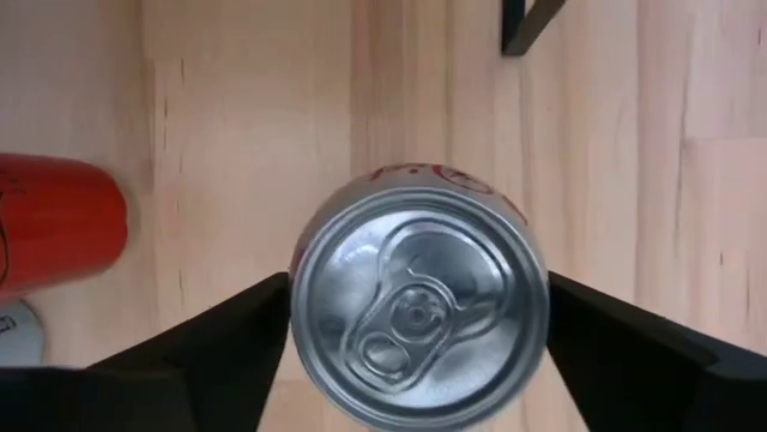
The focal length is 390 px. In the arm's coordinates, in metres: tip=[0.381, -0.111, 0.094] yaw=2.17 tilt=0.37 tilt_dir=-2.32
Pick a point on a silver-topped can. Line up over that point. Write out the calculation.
Silver-topped can: at (417, 318)
Spot straight below the gripper: (416, 284)
Gap right in the picture ~ 0.000 m
Gap up in the picture ~ -0.005 m
Picture right, in the arm's axes = (cos(yaw), sin(yaw)) = (cos(2.17), sin(2.17)) = (-0.564, 0.826)
Picture up, in the arm's axes = (-sin(yaw), cos(yaw)) = (-0.826, -0.564)
Move = gap right * picture right + gap up * picture up = 0.000 * (-0.564, 0.826) + (-0.005) * (-0.826, -0.564) = (0.004, 0.003) m
Goal = tip + move = (0.381, -0.111) + (0.004, 0.003) = (0.385, -0.108) m
Distance to move = sqrt(0.004**2 + 0.003**2) = 0.005 m
Lined up already (within 0.02 m)? 0.005 < 0.02, so yes
